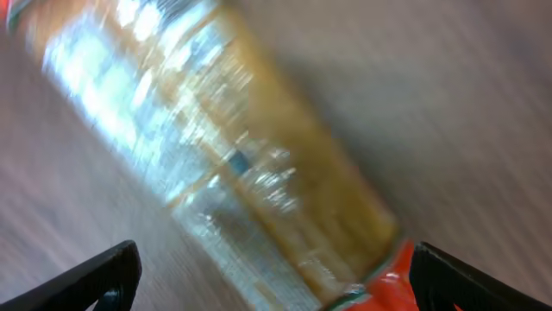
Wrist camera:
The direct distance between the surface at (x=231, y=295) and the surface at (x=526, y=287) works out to 0.163 meters.
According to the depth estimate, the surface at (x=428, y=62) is 0.137 meters from the camera.
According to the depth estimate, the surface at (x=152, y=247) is 0.164 meters from the camera.
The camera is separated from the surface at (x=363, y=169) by 0.147 meters.
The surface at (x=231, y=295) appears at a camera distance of 0.164 meters.
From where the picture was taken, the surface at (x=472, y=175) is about 0.144 meters away.
